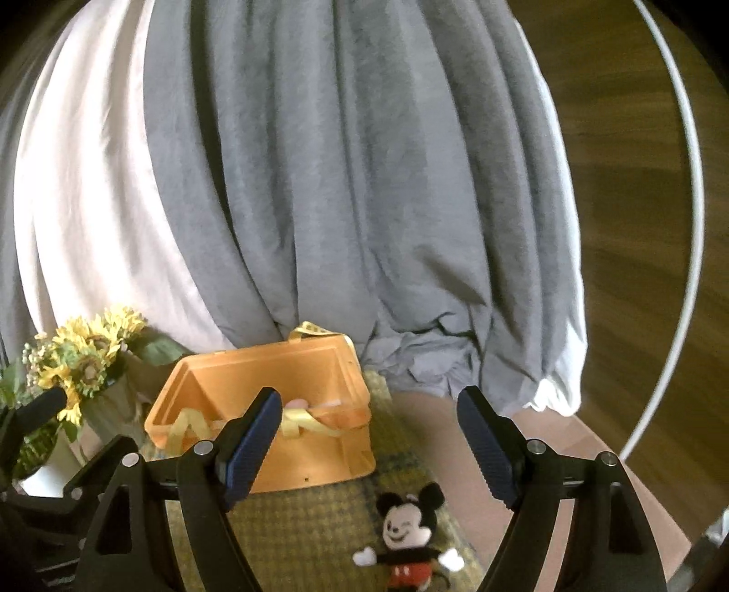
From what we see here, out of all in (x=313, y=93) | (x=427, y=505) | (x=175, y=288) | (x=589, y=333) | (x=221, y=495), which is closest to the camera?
(x=221, y=495)

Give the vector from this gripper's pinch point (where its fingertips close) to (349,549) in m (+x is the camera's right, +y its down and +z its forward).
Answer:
(-0.023, 0.237, 0.111)

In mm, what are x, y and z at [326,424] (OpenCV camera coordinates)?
(-45, 119, 282)

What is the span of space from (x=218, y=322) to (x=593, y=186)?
72.8 centimetres

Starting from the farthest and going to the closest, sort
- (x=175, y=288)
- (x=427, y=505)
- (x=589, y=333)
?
(x=175, y=288), (x=589, y=333), (x=427, y=505)

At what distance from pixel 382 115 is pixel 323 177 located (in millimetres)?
135

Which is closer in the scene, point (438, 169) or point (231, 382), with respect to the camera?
point (438, 169)

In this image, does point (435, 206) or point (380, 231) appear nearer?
point (435, 206)

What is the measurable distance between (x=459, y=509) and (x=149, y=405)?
1.875 ft

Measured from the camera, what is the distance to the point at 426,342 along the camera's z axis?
53.4cm

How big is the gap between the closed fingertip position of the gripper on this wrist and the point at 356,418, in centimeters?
18.8

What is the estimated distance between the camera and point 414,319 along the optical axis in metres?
0.532

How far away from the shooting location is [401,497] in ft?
1.015

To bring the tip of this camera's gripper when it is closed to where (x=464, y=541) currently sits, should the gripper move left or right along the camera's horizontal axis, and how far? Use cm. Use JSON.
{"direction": "right", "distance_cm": 11.1}

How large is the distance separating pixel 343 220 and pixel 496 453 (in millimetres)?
379

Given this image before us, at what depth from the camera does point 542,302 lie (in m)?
0.343

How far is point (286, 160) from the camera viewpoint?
1.185 feet

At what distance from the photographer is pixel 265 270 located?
42.4cm

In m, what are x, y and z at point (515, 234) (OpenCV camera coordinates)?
(0.194, -0.105, 0.324)

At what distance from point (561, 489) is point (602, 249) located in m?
0.430

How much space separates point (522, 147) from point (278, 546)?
22.87 inches

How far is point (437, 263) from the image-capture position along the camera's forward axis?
41.7 cm

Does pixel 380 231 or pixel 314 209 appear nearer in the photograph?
pixel 314 209

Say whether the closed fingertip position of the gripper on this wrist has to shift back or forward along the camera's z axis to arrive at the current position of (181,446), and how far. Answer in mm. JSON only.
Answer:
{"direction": "forward", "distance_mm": 118}

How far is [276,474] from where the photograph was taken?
319mm

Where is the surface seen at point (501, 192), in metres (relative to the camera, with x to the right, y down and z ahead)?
(0.176, -0.161, 0.318)

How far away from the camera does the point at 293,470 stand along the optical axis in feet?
1.062
